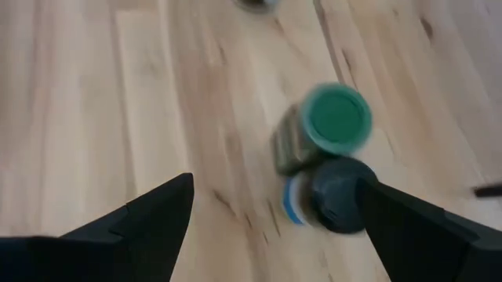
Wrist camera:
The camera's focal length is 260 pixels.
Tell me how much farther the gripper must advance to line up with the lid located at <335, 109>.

5.4 cm

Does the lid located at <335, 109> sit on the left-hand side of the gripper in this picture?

no

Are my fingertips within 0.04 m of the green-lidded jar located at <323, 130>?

no

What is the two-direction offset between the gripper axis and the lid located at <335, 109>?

right: 3.9 cm, up: 2.1 cm

